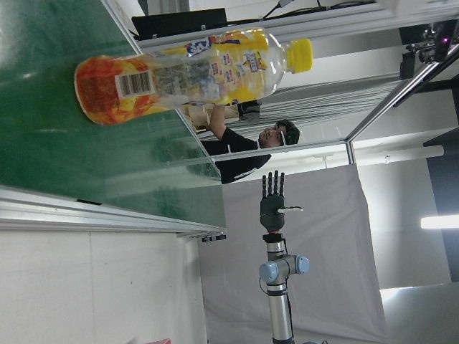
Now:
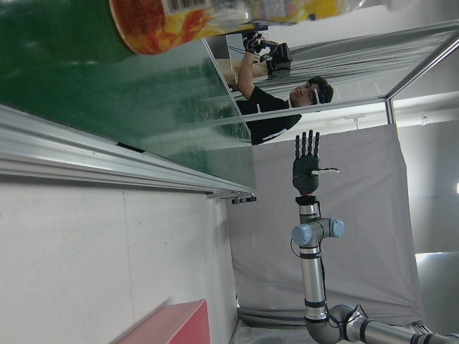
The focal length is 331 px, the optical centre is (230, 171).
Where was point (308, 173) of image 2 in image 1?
[274, 212]
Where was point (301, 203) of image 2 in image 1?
[268, 240]
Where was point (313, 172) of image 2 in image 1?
[279, 210]
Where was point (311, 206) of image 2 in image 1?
[278, 244]
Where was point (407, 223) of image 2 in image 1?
[371, 259]
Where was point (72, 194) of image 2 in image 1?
[38, 238]
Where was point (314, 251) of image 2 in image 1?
[280, 288]
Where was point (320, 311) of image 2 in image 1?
out of view
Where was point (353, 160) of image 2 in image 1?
[318, 198]
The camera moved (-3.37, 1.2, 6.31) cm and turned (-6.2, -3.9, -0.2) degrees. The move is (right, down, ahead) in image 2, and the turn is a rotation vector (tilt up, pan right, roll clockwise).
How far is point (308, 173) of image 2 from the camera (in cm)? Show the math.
Same point in image 1: (274, 212)
Lens distortion: small
Without the rotation = (274, 212) rotated by (6.2, 3.9, 0.2) degrees = (297, 176)
Parallax in x = 297 - 308 = -11 px
Pixels from centre = 297 - 230 = 67 px
Depth = (focal length * move right - pixels from centre * move ahead) / parallax = (331 * (-3.37) - 67 * 6.31) / (-11) = (-1115.47 - 422.77) / (-11) = -1538.24 / (-11) = 139.8 cm
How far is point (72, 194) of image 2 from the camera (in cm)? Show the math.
Same point in image 1: (38, 238)
Lens distortion: small
Without the rotation = (38, 238) rotated by (6.2, 3.9, 0.2) degrees = (69, 199)
Parallax in y = 199 - 194 = 5 px, too small to triangulate
Estimated depth ~ 50.3 cm
